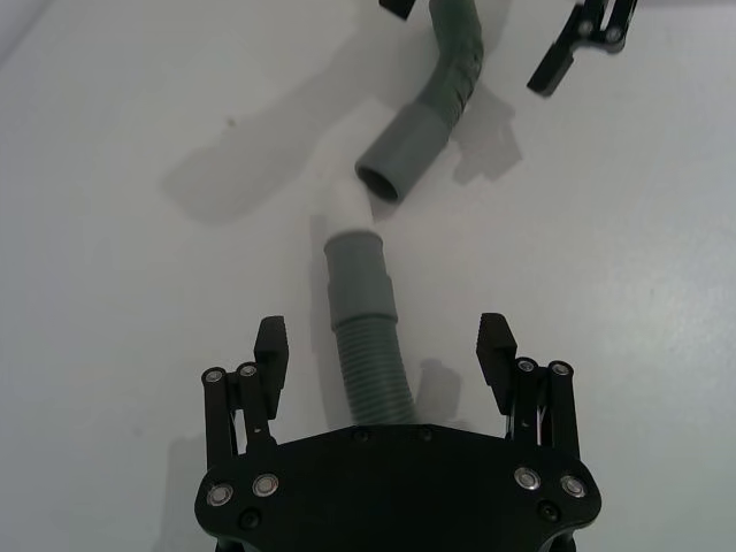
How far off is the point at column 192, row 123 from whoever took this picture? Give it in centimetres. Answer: Estimated at 24.3 cm.
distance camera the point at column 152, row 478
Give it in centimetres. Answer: It's 16.9 cm away.
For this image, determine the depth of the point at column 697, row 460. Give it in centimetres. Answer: The point at column 697, row 460 sits about 17.4 cm away.
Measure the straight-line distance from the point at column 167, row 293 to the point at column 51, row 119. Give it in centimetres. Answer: The distance is about 12.5 cm.
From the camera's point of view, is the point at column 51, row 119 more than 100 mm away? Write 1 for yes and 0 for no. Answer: 1
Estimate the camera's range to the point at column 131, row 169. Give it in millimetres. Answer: Close to 225 mm.
